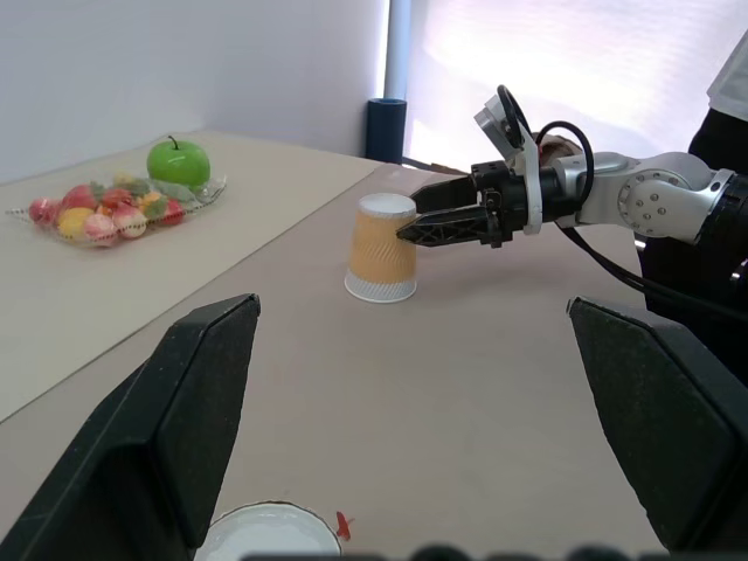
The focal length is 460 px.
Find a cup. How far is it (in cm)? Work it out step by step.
Position in the image: (380, 277)
Endpoints: (380, 194), (380, 302)
Size in the image = 302 − 194 = 108 px
Actual size ≈ 10.2 cm
Depth = focal length × actual size / size in the image = 460 × 10.2 / 108 = 43.4 cm
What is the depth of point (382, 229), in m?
0.41
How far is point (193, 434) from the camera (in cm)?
6.8
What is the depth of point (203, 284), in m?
0.43
